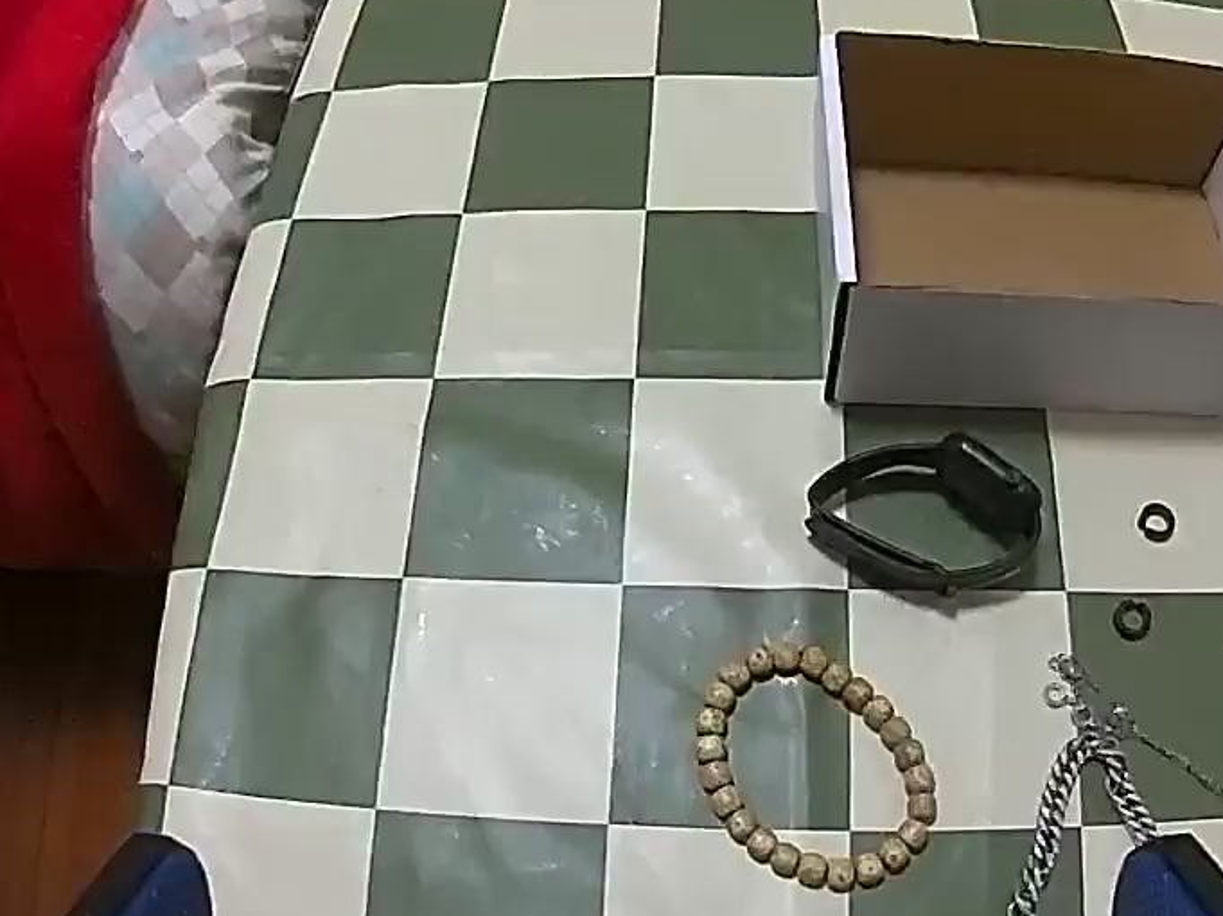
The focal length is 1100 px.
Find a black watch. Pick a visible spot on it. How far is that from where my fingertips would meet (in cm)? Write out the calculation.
Where the fingertips would meet: at (654, 808), depth ≈ 13.1 cm
Black watch: at (961, 473), depth ≈ 35.9 cm
Ahead = object depth - fingertip depth = 35.9 - 13.1 = 22.8 cm
Right of the fingertips ≈ 10.2 cm
Down from the fingertips ≈ -5.1 cm
Total distance = sqrt(ahead^2 + right^2 + down^2) = sqrt(22.8^2 + 10.2^2 + (-5.1)^2) = 25.5 cm
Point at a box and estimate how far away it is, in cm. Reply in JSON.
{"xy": [1071, 229], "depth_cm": 42.4}
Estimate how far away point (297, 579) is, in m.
0.379
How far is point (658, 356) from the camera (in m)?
0.409
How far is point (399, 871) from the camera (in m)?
0.336
